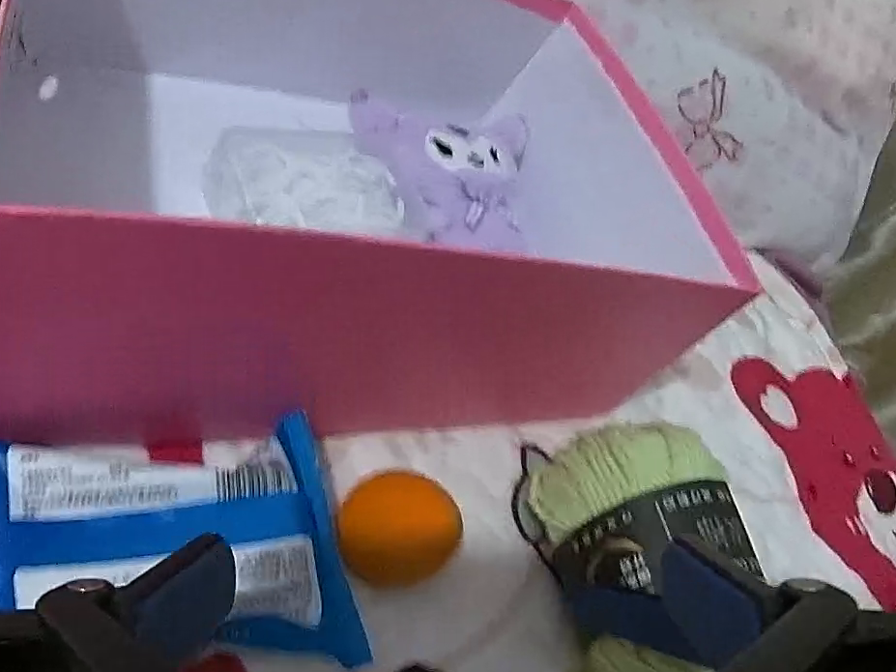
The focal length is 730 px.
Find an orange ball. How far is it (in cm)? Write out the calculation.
Position in the image: (401, 528)
Opposite edges: (389, 469), (409, 586)
Size in the image = √((409 − 389)² + (586 − 469)²) = 119 px
Actual size ≈ 3.7 cm
Depth = focal length × actual size ÷ size in the image = 730 × 3.7 ÷ 119 = 22.7 cm
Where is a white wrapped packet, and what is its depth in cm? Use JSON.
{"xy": [300, 180], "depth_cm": 26.8}
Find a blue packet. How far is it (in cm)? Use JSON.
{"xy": [145, 523], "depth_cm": 17.6}
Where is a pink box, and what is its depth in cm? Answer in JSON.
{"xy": [280, 320], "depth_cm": 17.8}
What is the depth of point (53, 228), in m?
0.122
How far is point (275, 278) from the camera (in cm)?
16.2
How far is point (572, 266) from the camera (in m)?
0.195
